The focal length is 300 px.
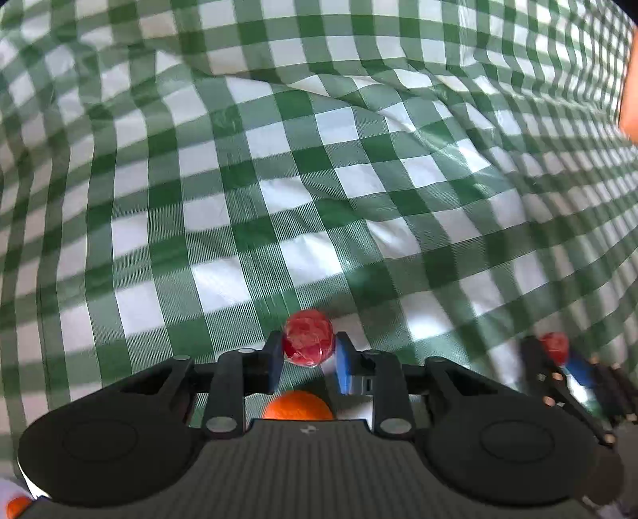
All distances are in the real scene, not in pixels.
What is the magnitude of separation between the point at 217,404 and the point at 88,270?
0.180 metres

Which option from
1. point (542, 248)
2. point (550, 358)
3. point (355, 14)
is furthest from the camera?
point (355, 14)

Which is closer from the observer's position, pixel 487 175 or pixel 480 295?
pixel 480 295

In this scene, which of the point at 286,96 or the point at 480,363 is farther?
the point at 286,96

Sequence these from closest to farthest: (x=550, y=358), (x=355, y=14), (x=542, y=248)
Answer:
(x=550, y=358) → (x=542, y=248) → (x=355, y=14)

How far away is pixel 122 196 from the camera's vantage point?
19.9 cm

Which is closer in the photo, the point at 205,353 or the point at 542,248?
the point at 205,353

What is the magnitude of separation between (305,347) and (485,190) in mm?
199

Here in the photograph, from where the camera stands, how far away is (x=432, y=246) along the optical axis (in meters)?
0.196

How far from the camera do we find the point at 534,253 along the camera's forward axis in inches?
7.88

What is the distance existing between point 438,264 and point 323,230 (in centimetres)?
8.2

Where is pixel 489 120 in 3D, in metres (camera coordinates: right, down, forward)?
(0.196, -0.159, 0.252)

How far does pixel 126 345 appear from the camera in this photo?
0.160m

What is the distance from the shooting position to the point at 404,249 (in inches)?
7.53

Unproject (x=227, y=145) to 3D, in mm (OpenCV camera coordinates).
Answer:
(-69, -100, 225)

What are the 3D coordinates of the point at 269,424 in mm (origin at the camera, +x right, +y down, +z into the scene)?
(-9, 36, 60)

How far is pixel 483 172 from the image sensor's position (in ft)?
0.705

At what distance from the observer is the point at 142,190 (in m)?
0.203

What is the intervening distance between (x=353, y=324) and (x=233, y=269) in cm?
8.1

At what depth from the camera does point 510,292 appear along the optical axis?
192 mm

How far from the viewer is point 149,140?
8.62 inches

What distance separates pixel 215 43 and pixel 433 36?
0.249 meters

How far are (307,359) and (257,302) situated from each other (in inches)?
2.13
